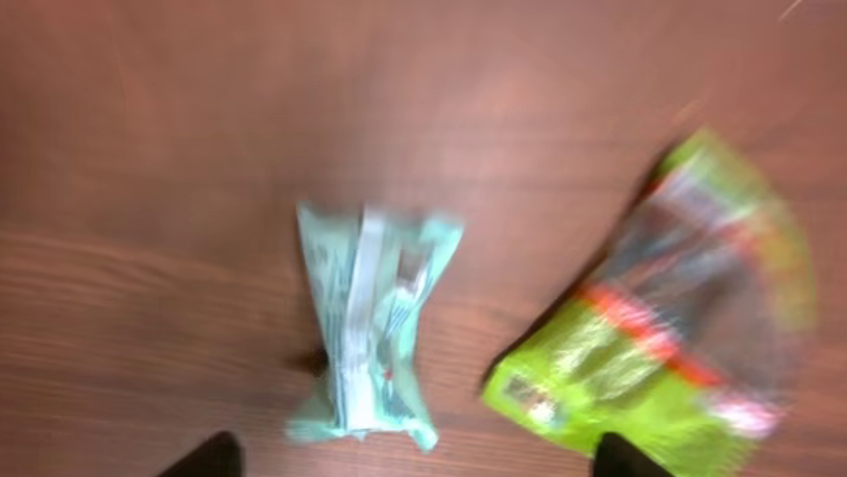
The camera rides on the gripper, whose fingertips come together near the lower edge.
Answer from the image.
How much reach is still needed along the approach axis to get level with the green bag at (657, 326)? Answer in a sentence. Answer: The forward distance from the fingertips along the tool axis to the green bag at (657, 326) is 16.6cm.
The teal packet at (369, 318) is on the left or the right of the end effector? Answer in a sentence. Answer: To center on the teal packet at (369, 318), the arm must translate left.
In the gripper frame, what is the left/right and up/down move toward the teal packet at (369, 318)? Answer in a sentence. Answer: The alignment correction needed for the teal packet at (369, 318) in the end effector's frame is 2.0cm to the left and 5.6cm down.
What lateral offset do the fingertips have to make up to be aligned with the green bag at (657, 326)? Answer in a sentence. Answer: To line the gripper up with the green bag at (657, 326), it needs to move 13.6cm to the right.
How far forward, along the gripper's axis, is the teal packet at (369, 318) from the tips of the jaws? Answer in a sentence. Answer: For the fingertips to be even with the teal packet at (369, 318), the arm must advance 14.9cm.
